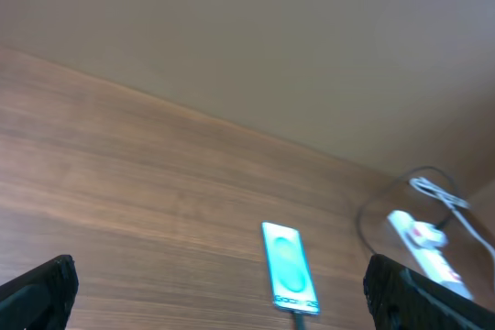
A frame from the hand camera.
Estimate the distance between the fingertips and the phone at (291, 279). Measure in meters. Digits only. 0.367
